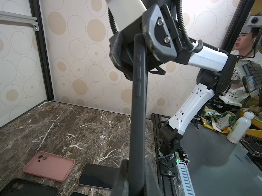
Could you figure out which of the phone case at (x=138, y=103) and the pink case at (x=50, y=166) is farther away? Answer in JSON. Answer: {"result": "pink case"}
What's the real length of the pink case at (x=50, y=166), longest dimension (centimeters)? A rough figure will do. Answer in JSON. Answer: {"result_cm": 16}
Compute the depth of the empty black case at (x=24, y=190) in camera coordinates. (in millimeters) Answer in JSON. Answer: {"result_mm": 342}
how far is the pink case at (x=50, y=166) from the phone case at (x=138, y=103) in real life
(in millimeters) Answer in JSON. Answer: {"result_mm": 500}
